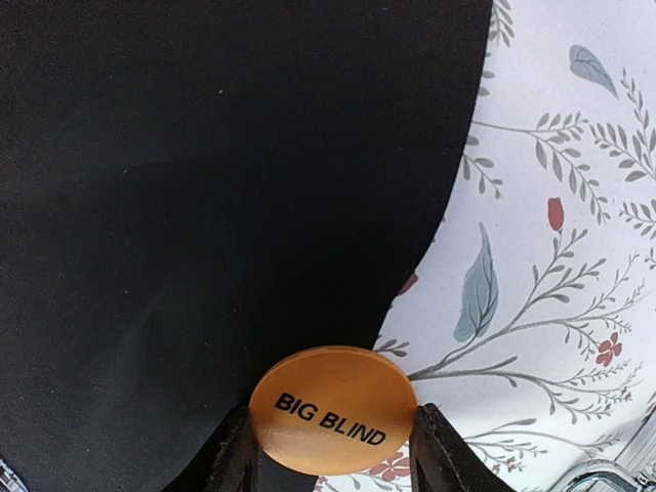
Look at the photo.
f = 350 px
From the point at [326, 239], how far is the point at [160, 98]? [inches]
2.1 inches.
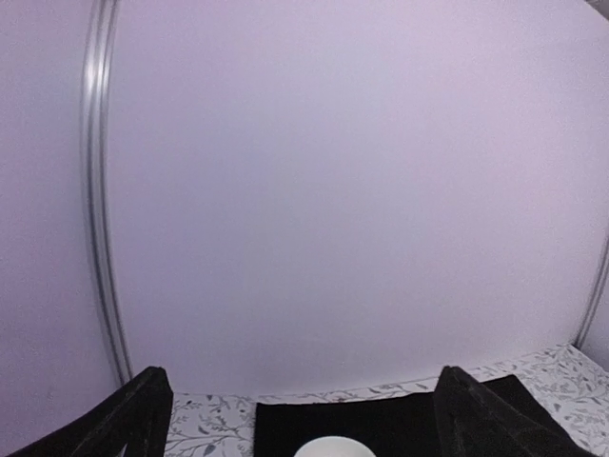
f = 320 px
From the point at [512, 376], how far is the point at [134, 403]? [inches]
32.0 inches.
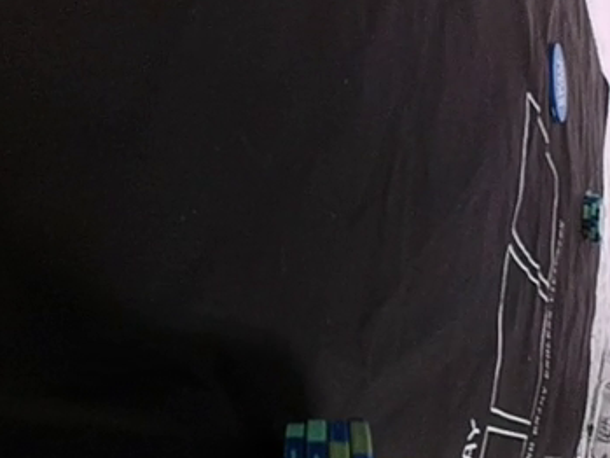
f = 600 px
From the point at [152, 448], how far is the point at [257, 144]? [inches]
2.1 inches.
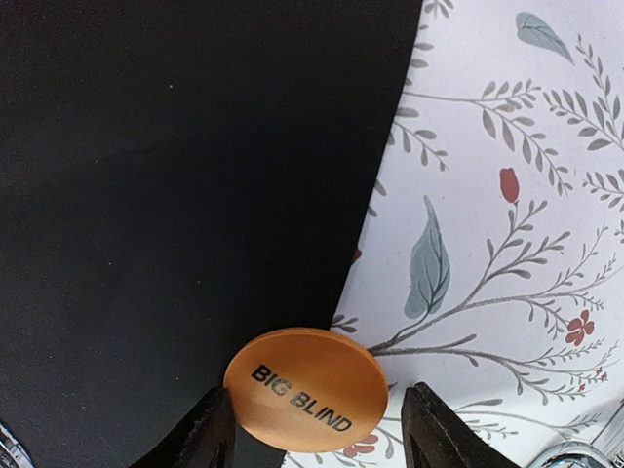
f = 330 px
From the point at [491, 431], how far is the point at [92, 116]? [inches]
6.7 inches.
